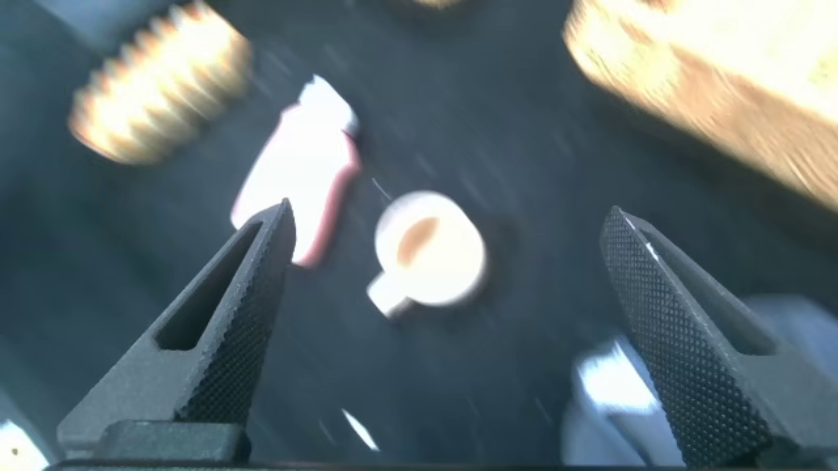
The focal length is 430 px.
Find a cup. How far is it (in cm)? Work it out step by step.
Position in the image: (428, 241)
Endpoints: (378, 259), (481, 239)
Span in the image = √((481 - 378)² + (259 - 239)²) = 105 px
Physical span ≈ 6.2 cm
Distance from the camera = focal length × physical span / span in the image = 430 × 6.2 / 105 = 25.4 cm
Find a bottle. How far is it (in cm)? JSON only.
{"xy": [307, 165], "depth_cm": 28.1}
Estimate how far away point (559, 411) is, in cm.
24.5
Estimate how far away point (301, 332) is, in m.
0.293
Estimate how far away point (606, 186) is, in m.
0.256
